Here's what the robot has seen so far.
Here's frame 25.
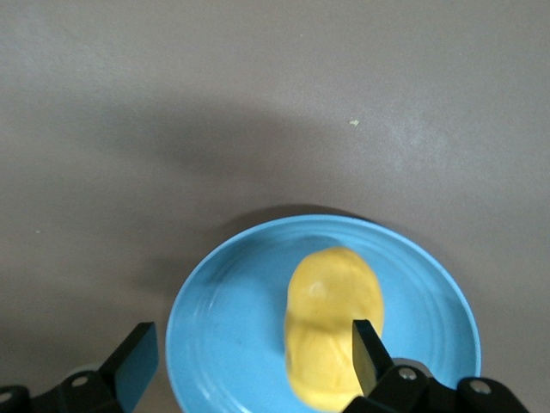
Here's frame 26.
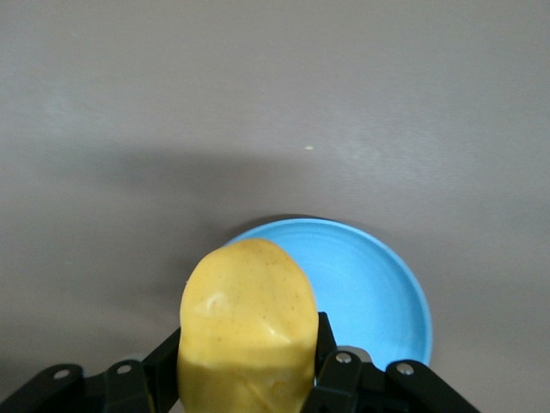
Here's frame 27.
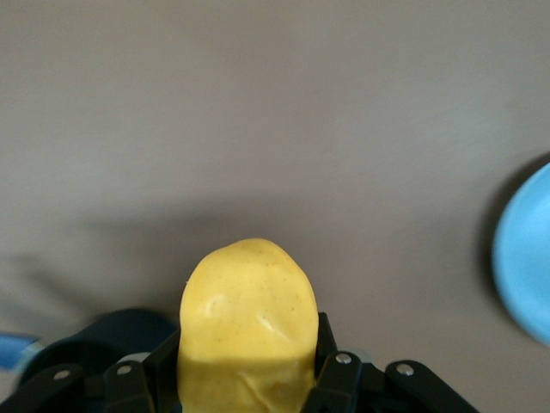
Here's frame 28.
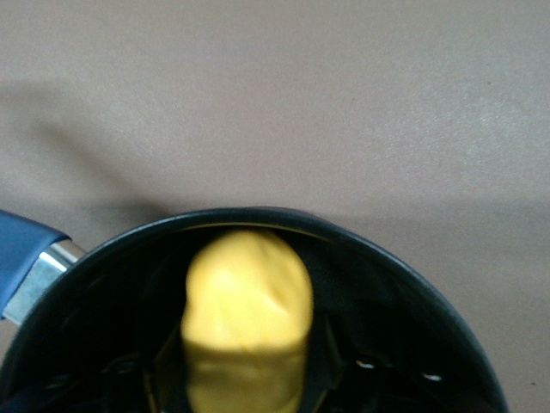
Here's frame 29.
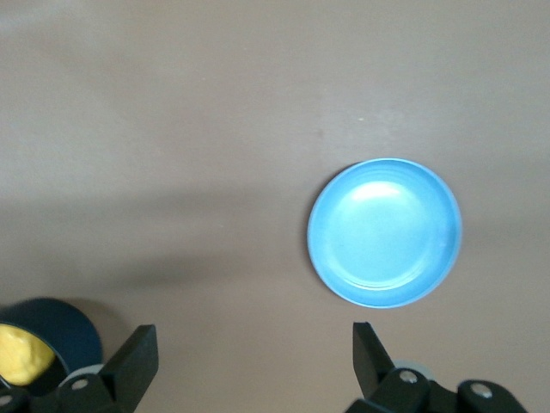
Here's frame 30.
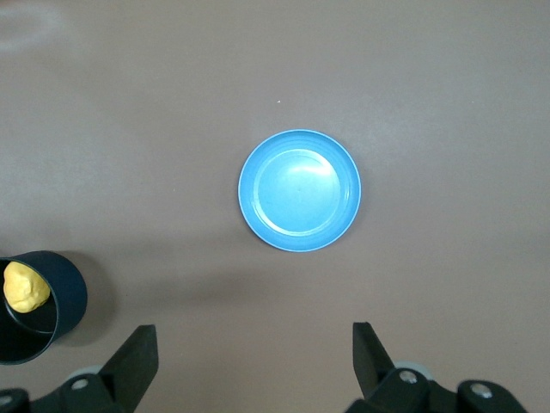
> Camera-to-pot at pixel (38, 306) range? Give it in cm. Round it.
56
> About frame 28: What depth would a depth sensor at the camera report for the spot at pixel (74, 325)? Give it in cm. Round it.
13
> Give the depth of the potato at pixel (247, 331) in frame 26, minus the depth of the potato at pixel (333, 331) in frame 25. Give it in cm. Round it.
-5
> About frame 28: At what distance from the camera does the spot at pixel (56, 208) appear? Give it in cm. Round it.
19
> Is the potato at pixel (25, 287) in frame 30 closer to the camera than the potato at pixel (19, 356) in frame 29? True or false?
False.
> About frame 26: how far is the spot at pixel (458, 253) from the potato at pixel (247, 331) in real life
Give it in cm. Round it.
22
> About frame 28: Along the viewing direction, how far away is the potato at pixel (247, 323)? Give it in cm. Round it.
13
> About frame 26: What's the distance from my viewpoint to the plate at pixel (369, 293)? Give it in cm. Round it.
27
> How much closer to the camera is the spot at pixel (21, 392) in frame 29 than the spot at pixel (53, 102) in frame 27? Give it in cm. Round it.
27
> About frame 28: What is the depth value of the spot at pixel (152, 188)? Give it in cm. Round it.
19
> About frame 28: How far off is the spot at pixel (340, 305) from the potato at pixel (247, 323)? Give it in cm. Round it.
7
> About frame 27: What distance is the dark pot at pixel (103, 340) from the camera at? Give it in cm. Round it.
31
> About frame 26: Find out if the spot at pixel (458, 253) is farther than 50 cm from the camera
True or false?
False.
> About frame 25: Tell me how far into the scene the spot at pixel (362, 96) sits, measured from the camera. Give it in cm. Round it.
20
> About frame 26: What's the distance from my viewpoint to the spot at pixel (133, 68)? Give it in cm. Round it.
26
